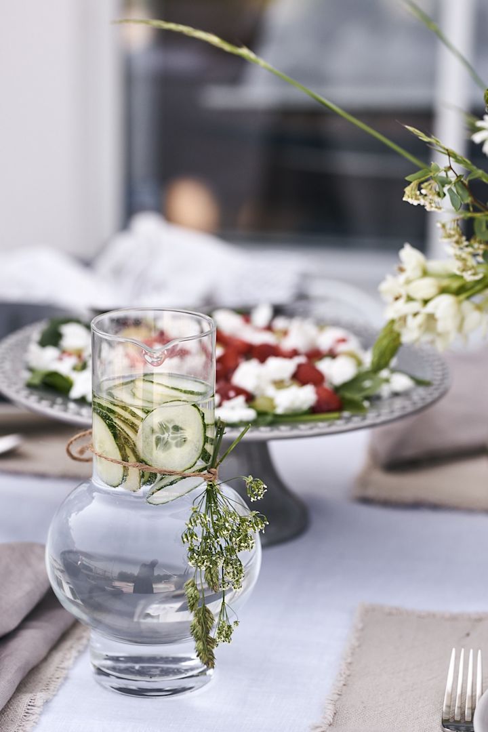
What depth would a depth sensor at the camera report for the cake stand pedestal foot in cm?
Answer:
Approx. 120.3 cm
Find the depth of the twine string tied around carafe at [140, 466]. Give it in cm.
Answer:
Approx. 87.2 cm
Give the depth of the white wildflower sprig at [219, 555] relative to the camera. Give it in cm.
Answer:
Approx. 86.7 cm
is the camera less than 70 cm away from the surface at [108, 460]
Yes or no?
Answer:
No
